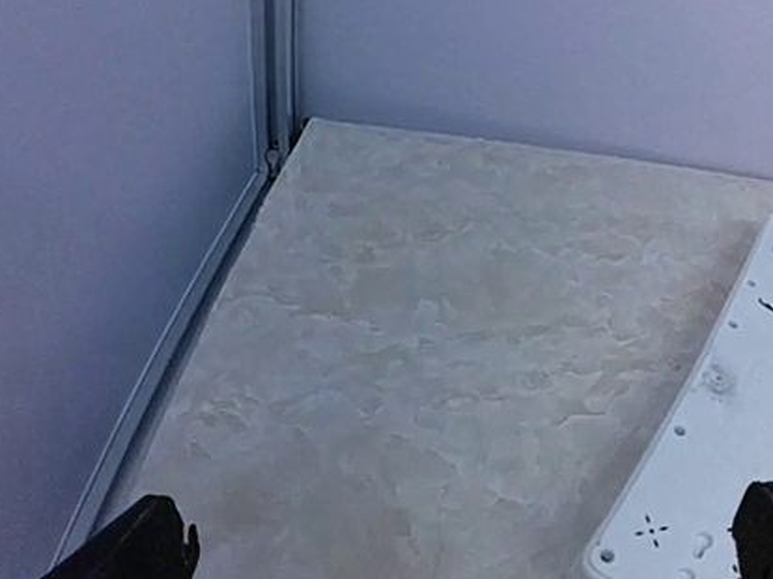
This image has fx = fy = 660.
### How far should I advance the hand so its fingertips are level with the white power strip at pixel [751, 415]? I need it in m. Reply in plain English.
The approach-axis offset between the TCP and the white power strip at pixel [751, 415] is 0.142 metres.

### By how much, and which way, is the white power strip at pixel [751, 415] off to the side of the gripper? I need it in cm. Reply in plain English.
To line the gripper up with the white power strip at pixel [751, 415], it needs to move 13.9 centimetres to the right.

